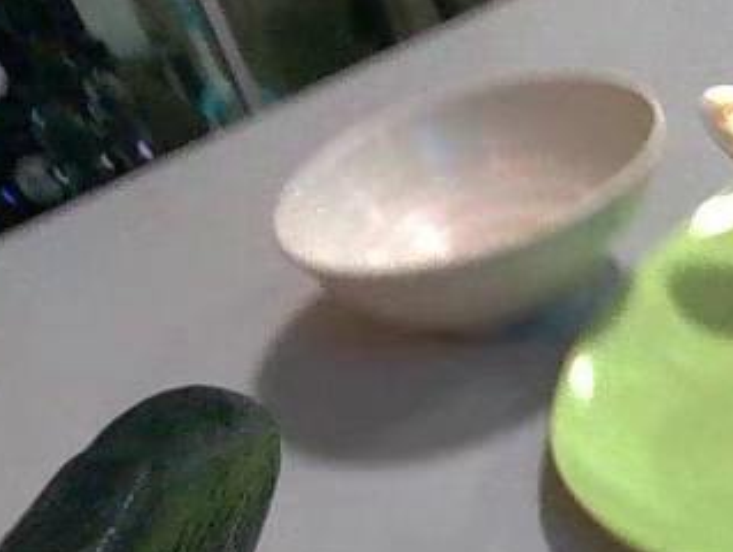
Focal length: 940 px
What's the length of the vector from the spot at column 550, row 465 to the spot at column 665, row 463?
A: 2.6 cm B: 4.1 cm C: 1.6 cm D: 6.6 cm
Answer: B
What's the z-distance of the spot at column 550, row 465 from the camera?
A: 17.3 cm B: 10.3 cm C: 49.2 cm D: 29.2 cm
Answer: D
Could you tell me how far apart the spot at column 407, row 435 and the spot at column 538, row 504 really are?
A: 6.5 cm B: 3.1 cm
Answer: A
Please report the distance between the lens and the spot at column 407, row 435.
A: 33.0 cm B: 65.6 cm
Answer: A
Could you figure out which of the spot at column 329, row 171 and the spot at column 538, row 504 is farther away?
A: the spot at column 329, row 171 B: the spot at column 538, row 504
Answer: A
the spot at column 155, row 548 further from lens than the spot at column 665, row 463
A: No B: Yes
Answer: A
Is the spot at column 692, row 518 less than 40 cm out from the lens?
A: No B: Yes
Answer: B
